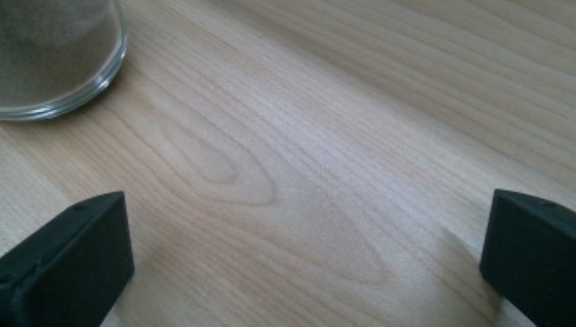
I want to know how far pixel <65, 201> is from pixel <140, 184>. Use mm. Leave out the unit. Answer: 29
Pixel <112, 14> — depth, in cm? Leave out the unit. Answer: 14.7
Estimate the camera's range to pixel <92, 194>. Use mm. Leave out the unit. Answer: 137
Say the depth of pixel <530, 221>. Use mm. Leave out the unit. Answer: 81
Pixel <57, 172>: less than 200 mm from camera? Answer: yes
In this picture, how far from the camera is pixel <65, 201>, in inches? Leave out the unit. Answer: 5.3
